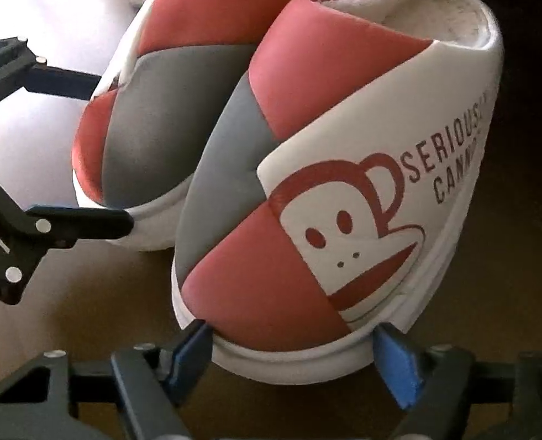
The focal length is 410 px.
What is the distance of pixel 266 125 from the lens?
9.9 centimetres

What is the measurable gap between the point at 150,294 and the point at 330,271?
11.8cm

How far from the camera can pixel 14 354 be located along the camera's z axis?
0.20 m

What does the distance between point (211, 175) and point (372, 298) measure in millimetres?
55

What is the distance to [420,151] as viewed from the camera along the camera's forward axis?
0.318ft

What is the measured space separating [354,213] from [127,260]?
5.67 inches

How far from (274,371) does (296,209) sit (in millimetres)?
52

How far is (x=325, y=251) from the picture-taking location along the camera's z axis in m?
0.10

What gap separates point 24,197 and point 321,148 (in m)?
0.24

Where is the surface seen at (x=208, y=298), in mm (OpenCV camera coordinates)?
(-18, 23, 117)

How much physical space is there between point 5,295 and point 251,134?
117 mm

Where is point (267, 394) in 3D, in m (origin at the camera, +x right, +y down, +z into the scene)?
(-0.003, 0.073, 0.161)

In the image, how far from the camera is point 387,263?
106mm

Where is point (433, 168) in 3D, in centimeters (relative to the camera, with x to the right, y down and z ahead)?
(4.1, -1.4, 9.9)

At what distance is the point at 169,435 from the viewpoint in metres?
0.06

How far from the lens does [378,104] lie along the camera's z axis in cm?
9.2

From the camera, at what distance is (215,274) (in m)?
0.11

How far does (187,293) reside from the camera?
0.12 m
